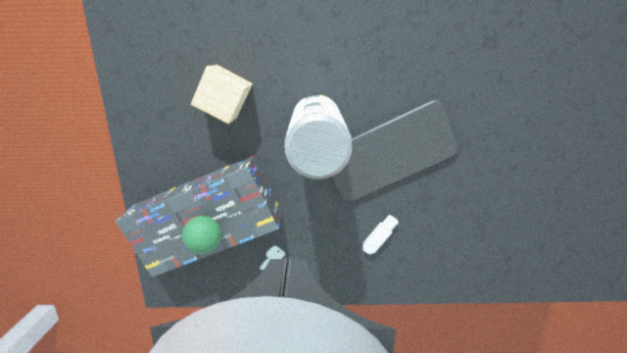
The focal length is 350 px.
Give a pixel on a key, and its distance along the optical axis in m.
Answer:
(272, 254), 0.454 m

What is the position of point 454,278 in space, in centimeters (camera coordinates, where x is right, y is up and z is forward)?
(18.9, -13.7, 47.2)

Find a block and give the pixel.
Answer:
(220, 93)

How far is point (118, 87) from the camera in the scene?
0.388 metres

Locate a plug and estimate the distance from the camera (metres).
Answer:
(379, 235), 0.437 metres

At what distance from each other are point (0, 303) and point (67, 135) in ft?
2.851

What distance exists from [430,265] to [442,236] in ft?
0.143

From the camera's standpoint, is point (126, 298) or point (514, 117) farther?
point (126, 298)

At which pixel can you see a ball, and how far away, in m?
(202, 234), 0.357 m

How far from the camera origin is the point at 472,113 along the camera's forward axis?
0.399m

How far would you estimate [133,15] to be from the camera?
14.34 inches

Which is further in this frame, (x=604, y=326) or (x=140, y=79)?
(x=604, y=326)

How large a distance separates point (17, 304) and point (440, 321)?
185.2 cm

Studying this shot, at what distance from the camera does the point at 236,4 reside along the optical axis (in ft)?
1.185

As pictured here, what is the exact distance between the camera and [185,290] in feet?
1.563

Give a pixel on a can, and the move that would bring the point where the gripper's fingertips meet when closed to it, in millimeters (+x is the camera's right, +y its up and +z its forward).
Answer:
(317, 138), offset (14, 67, 117)

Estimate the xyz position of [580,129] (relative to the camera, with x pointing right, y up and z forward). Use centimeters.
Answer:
(30.8, 5.4, 40.6)

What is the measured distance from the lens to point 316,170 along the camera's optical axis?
0.279 metres

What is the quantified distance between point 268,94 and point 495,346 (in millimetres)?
1740

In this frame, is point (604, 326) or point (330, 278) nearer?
point (330, 278)

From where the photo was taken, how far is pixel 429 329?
1580 millimetres

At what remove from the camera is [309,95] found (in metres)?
0.392

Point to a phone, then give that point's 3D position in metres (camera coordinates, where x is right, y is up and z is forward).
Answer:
[397, 150], at (0.096, 0.030, 0.404)
